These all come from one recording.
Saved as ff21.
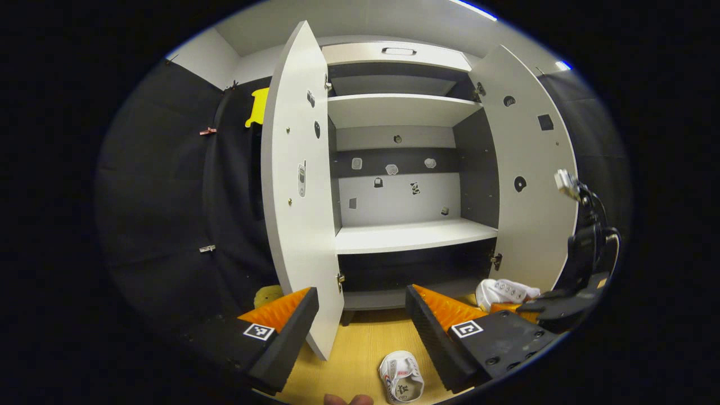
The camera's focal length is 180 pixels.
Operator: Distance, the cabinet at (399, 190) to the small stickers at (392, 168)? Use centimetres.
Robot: 10.2 cm
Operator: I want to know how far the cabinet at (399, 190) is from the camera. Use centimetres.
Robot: 68.1 cm
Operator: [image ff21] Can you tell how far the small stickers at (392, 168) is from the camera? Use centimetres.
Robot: 67.0 cm
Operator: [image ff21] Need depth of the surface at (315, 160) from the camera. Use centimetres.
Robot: 31.2 cm
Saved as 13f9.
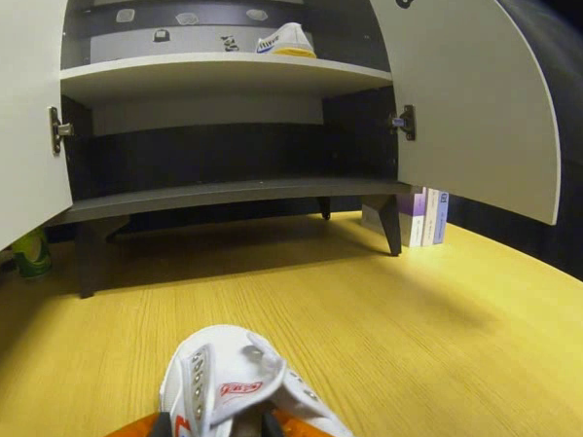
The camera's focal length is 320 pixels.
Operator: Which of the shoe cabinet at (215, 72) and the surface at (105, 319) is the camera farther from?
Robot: the shoe cabinet at (215, 72)
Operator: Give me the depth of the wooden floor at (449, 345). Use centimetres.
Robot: 26.8 cm
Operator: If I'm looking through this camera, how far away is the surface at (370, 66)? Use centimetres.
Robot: 48.9 cm
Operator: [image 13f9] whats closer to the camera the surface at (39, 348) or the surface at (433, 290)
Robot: the surface at (39, 348)
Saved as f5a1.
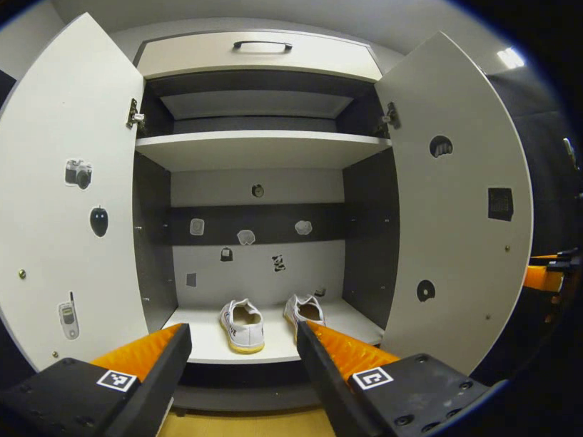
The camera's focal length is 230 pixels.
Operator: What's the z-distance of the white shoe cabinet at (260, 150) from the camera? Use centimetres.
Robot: 45.1 cm
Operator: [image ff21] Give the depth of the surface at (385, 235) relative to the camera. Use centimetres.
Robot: 52.7 cm
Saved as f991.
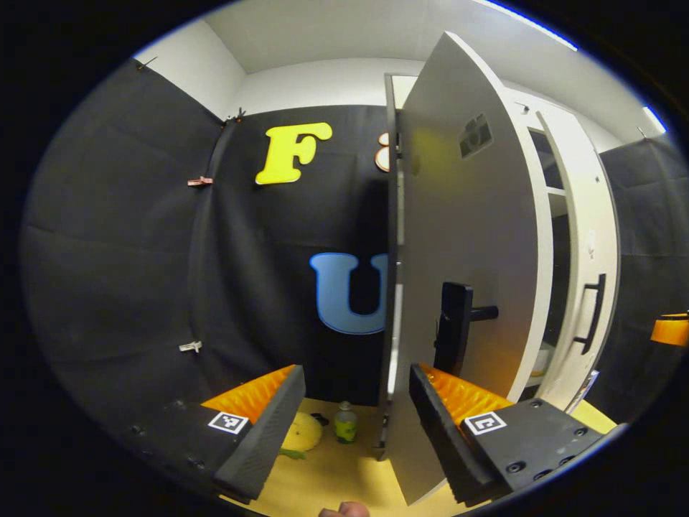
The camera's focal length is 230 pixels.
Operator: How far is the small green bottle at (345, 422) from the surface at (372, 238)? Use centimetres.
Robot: 69.4 cm
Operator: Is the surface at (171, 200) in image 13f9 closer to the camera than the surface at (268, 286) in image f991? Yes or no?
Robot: yes
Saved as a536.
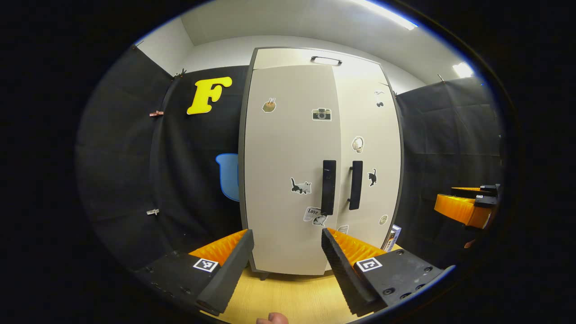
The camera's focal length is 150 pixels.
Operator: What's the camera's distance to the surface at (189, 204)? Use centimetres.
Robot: 70.9 cm
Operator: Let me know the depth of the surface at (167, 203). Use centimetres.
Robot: 63.5 cm
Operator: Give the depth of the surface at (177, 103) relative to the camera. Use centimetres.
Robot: 70.4 cm
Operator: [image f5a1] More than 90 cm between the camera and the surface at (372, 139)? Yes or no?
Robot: no
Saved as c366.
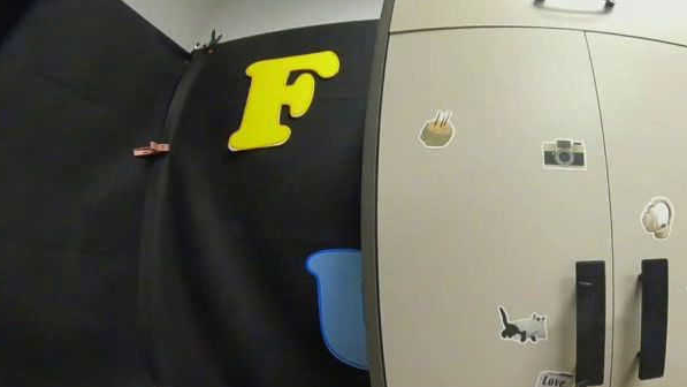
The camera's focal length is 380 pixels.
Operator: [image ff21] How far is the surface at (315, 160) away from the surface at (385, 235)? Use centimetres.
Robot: 33.1 cm
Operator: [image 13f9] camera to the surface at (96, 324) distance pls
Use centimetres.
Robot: 27.9 cm
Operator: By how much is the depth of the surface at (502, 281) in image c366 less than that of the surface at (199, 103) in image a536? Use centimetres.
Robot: 41.9 cm
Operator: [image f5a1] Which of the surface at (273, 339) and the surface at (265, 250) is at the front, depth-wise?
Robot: the surface at (273, 339)
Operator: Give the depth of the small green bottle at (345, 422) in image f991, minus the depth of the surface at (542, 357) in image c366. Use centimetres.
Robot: 21.0 cm
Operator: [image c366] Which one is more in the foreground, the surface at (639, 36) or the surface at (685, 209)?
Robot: the surface at (685, 209)
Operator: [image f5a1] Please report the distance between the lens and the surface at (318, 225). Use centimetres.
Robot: 64.5 cm
